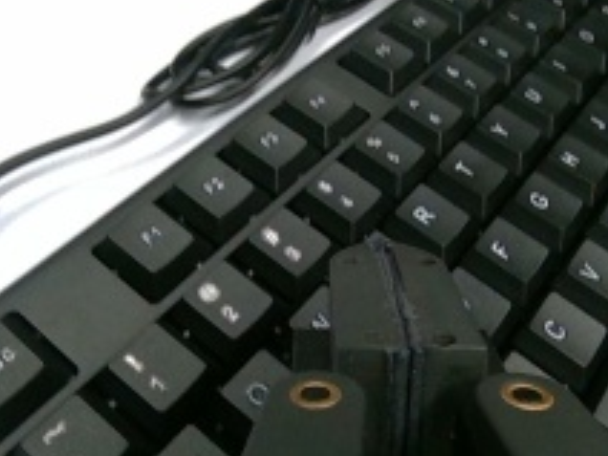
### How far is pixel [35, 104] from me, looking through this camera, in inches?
7.2 in.

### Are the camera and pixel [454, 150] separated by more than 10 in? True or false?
false

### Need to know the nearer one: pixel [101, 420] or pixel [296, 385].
The nearer one is pixel [296, 385].

